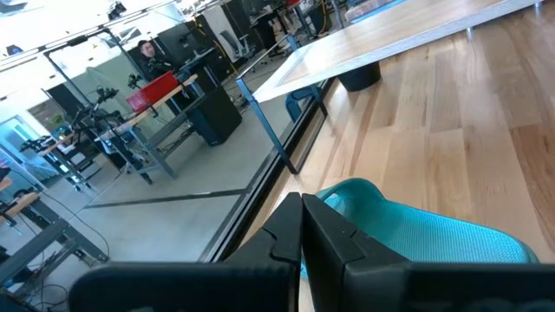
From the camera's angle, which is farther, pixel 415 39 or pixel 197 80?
pixel 197 80

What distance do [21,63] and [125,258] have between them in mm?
3369

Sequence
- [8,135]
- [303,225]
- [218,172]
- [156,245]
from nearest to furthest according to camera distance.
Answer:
[303,225] < [156,245] < [218,172] < [8,135]

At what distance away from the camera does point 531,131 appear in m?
0.300

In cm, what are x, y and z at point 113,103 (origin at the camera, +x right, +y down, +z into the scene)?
(-212.2, -70.0, 354.7)

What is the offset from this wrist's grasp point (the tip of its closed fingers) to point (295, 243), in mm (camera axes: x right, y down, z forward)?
(-6, 1, -43)

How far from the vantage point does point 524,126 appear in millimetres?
309

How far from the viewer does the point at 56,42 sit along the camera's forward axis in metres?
3.991

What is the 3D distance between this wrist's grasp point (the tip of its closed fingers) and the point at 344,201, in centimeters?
17.5

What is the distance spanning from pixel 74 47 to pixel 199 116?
7.386 feet

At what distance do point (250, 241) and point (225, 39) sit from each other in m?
5.188

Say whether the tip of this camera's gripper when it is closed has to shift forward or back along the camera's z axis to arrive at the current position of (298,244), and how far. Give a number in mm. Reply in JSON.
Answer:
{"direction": "back", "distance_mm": 44}

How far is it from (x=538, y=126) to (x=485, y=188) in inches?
4.18

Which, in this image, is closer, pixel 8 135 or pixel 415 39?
pixel 415 39

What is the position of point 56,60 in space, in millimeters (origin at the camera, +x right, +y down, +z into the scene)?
(-3085, -1360, 3839)

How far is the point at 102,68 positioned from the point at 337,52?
4.398 metres

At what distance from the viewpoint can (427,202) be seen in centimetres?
29.5

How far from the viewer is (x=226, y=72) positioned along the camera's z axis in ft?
15.720

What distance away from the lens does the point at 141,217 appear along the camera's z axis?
2917 mm

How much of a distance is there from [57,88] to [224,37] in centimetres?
255.0

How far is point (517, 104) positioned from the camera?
1.127 ft

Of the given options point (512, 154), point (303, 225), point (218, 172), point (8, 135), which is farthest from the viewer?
point (8, 135)

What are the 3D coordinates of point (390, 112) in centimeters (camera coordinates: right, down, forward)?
(19.1, -8.0, 48.3)

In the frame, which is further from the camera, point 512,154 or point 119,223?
point 119,223

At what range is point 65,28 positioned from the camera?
4.050 meters

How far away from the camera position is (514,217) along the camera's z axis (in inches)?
9.34

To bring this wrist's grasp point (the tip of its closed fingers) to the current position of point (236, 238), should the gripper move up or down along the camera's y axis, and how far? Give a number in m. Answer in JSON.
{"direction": "down", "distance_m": 0.098}
